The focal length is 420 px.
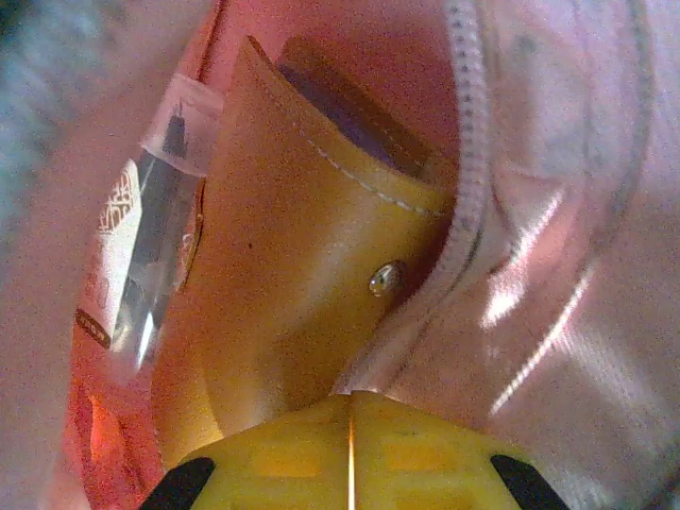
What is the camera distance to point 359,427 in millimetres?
73

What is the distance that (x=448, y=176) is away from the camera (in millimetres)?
102

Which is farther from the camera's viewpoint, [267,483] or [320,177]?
[320,177]

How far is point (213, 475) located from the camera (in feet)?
0.197

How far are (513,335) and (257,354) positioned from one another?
0.205 ft

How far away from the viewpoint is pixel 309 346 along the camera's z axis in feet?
0.313

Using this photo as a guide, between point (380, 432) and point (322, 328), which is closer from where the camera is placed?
point (380, 432)

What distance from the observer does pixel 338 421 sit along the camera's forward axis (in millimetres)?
75

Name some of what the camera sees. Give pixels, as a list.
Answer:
- tan leather case (287,287)

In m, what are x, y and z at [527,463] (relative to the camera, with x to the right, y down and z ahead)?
(0.027, 0.030, 0.061)

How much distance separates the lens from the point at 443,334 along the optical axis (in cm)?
10.9

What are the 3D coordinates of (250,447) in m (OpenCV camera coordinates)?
(-0.015, 0.031, 0.068)

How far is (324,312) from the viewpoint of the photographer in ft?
0.303

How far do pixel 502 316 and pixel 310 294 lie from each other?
4.9 cm

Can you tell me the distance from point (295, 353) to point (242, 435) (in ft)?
0.086

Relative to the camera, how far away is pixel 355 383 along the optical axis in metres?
0.104
